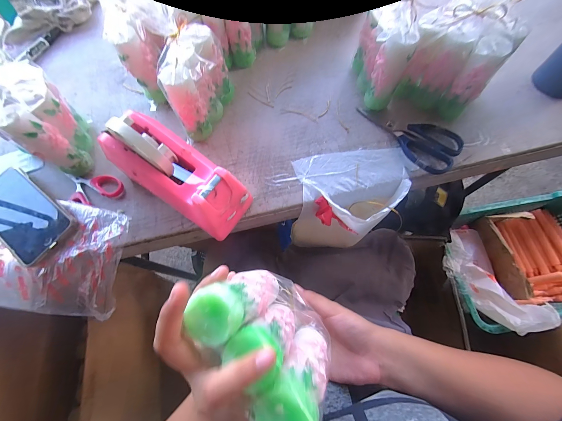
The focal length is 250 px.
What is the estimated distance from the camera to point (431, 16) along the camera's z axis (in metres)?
0.326

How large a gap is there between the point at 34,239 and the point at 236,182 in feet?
0.920

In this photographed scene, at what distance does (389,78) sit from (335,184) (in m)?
0.168

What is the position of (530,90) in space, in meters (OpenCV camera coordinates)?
(0.414, -0.199, 0.410)

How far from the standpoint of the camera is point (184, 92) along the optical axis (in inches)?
12.28

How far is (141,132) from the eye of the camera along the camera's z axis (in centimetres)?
29.6

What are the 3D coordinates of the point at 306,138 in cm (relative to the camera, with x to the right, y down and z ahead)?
(4.1, -11.4, 39.2)

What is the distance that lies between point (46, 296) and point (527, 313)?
3.457 ft

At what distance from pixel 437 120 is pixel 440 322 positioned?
2.395ft

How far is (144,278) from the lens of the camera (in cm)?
59.8

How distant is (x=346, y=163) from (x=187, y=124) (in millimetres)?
243

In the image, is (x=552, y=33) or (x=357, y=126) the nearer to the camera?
(x=357, y=126)

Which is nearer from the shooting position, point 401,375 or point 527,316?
point 401,375

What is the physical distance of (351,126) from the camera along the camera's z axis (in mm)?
396

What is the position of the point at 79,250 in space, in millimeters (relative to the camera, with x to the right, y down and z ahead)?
(-266, 52, 327)

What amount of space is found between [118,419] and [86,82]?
63.5 centimetres

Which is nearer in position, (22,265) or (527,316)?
(22,265)

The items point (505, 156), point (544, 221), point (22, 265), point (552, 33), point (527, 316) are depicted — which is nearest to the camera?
point (22, 265)

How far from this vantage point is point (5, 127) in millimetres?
282

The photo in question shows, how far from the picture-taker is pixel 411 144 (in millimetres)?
380

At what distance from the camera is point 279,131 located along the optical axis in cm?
39.6

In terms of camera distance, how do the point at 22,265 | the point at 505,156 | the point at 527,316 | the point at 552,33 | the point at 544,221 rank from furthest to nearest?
the point at 544,221, the point at 527,316, the point at 552,33, the point at 505,156, the point at 22,265

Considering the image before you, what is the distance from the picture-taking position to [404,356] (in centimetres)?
26.4
